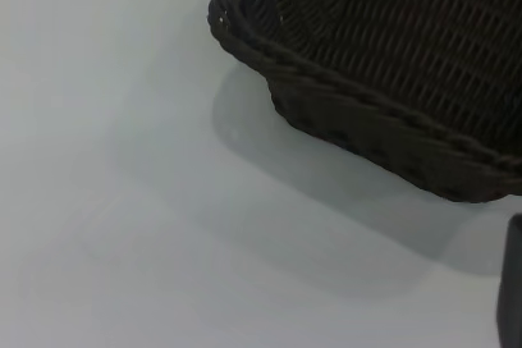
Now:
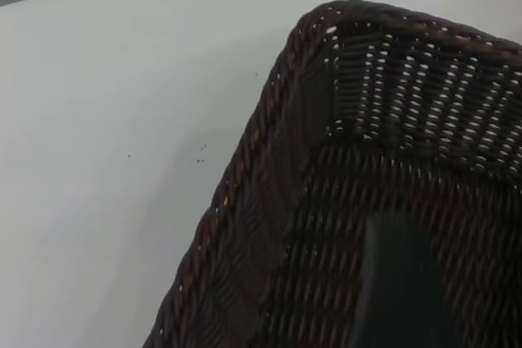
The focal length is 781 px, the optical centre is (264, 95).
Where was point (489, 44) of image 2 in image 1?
out of view
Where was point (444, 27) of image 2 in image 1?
out of view
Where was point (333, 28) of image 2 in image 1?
out of view
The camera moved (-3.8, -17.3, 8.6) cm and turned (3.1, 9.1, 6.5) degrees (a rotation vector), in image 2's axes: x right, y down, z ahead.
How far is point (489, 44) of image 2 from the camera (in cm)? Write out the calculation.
Same point in image 1: out of view, so can't triangulate
Estimated depth ≈ 47.0 cm
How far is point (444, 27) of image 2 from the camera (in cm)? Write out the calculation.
Same point in image 1: out of view, so can't triangulate
Estimated depth ≈ 47.5 cm
